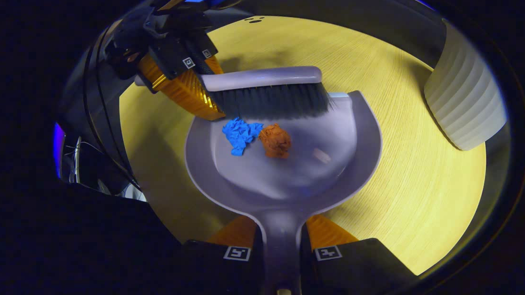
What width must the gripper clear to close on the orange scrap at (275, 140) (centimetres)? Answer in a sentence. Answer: In reality, the orange scrap at (275, 140) is 3.2 cm wide.
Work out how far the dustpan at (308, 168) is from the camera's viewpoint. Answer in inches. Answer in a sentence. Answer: The z-distance from the camera to the dustpan at (308, 168) is 6.2 in.
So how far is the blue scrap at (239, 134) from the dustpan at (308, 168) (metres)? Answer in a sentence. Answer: A string stretched from the blue scrap at (239, 134) to the dustpan at (308, 168) would measure 0.088 m.
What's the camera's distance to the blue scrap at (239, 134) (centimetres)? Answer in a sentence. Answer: The z-distance from the camera to the blue scrap at (239, 134) is 17.1 cm.
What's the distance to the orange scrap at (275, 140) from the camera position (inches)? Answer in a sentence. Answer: The z-distance from the camera to the orange scrap at (275, 140) is 6.5 in.
